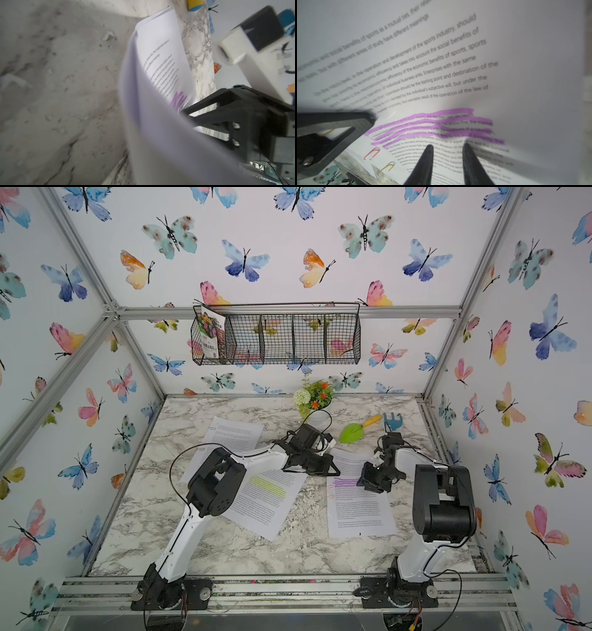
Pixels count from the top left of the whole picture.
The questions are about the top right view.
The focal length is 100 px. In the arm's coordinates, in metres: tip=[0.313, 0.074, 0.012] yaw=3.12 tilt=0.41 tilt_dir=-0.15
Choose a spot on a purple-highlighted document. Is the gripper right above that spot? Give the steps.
Purple-highlighted document: at (456, 72)
Spot straight below the gripper: (448, 144)
Error right in the picture ≈ 0.007 m
Error up in the picture ≈ 0.069 m
Picture right, in the arm's axes = (cos(yaw), sin(yaw)) = (cos(3.12), sin(3.12)) = (-1.000, 0.022)
Picture up, in the arm's axes = (-sin(yaw), cos(yaw)) = (-0.022, -1.000)
Move = error right * picture right + error up * picture up = 0.007 * (-1.000, 0.022) + 0.069 * (-0.022, -1.000) = (-0.009, -0.069) m
Target = tip + move = (0.313, 0.074) + (-0.009, -0.069) = (0.304, 0.005) m
Length of the move = sqrt((-0.009)^2 + (-0.069)^2) = 0.070 m
Lined up (within 0.02 m)? 0.070 >= 0.02, so no
